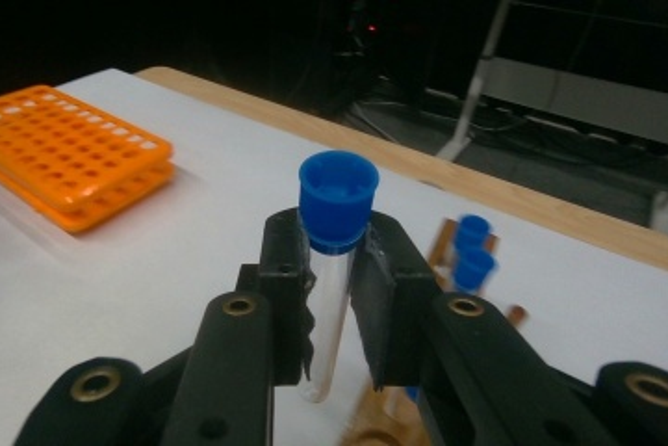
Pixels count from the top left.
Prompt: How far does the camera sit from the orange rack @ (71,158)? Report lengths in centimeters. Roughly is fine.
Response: It's about 38 centimeters away.

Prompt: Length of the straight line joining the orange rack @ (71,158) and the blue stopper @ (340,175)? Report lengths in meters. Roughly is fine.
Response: They're about 0.37 meters apart.

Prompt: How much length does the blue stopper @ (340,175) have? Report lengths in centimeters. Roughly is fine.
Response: Roughly 2 centimeters at its longest.

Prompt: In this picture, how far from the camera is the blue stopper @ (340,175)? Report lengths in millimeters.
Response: The camera is 86 millimeters from the blue stopper @ (340,175).

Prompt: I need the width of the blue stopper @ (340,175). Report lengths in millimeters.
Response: Roughly 15 millimeters.

